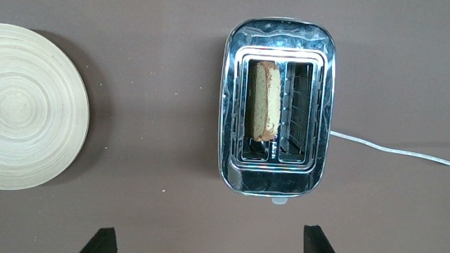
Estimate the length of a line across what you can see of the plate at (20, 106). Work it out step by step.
Actual size ≈ 29.3 cm
Edges: (28, 29), (28, 187)
Apparent size = 187 − 29 = 158 px
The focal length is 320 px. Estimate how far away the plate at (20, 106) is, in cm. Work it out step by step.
Distance from the camera = focal length × actual size ÷ apparent size = 320 × 29.3 ÷ 158 = 59.3 cm
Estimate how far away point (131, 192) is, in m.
0.633
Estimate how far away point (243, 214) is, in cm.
64.1
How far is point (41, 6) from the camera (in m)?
0.582
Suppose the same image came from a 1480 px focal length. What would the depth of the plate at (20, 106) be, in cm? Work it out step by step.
Distance from the camera = focal length × actual size ÷ apparent size = 1480 × 29.3 ÷ 158 = 274.5 cm
